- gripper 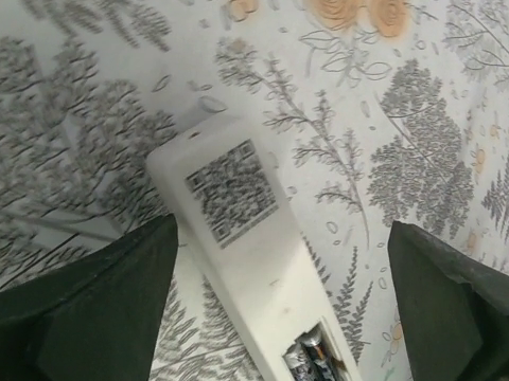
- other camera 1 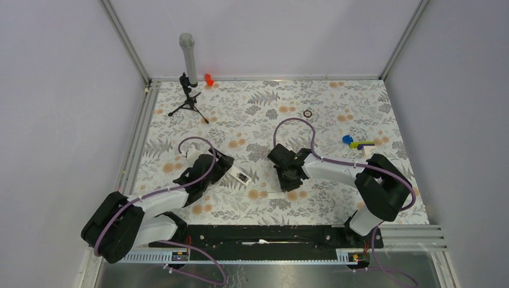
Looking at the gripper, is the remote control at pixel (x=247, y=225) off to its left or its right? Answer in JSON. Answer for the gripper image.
{"answer": "left"}
